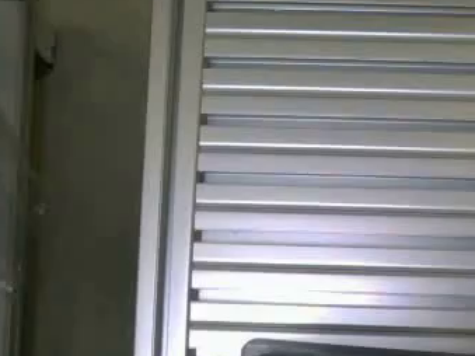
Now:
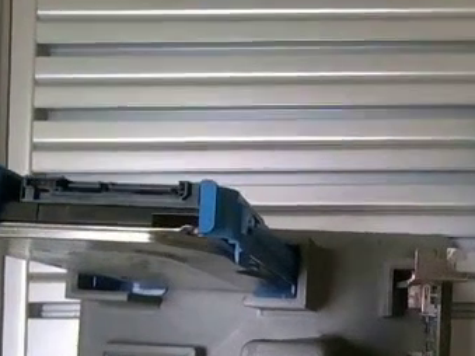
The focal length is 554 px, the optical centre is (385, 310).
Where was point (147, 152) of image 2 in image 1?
[296, 274]
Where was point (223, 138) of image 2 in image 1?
[365, 263]
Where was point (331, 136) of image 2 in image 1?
[463, 266]
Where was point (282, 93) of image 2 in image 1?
[419, 224]
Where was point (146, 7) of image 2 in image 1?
[296, 141]
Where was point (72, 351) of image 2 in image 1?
out of view
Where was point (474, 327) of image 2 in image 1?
out of view
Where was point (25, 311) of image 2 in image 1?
out of view
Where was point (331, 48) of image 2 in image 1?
[464, 185]
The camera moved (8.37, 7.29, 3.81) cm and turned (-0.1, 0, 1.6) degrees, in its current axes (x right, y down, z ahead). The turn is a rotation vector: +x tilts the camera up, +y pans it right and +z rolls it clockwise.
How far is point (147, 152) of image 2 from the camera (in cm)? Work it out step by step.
In image 1: (296, 274)
Lens distortion: small
Without the rotation = (296, 274) rotated by (0.1, 0, -1.6) degrees = (295, 276)
Parallax in x = 295 - 147 = 148 px
Pixels from centre = 295 - 385 = -90 px
Depth = (focal length * move right - pixels from centre * move ahead) / parallax = (554 * 8.37 - (-90) * 3.81) / 148 = (4636.98 - (-342.9)) / 148 = 4979.88 / 148 = 33.6 cm
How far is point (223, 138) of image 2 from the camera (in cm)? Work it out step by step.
In image 1: (365, 263)
Lens distortion: small
Without the rotation = (365, 263) rotated by (0.1, 0, -1.6) degrees = (364, 263)
Parallax in x = 364 - 223 = 141 px
Pixels from centre = 364 - 385 = -21 px
Depth = (focal length * move right - pixels from centre * move ahead) / parallax = (554 * 8.37 - (-21) * 3.81) / 141 = (4636.98 - (-80.01)) / 141 = 4716.99 / 141 = 33.5 cm
